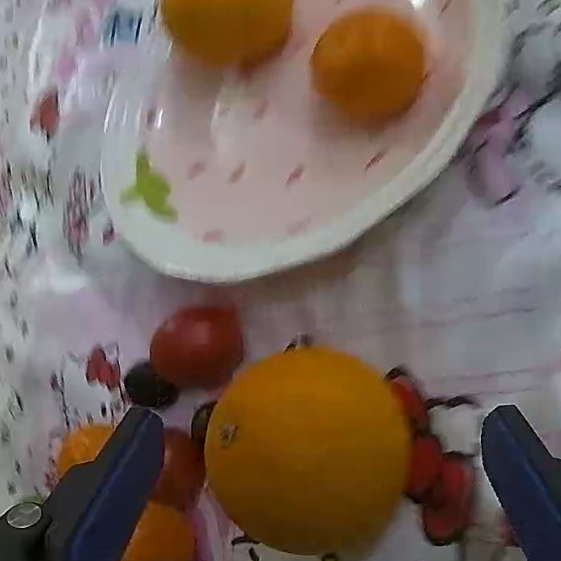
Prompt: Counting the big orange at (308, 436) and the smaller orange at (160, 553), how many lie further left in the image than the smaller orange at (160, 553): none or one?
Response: none

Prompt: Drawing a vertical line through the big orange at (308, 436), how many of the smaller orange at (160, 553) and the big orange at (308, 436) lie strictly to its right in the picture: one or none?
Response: none

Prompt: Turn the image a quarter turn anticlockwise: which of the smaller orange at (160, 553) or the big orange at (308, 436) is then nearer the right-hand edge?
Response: the smaller orange

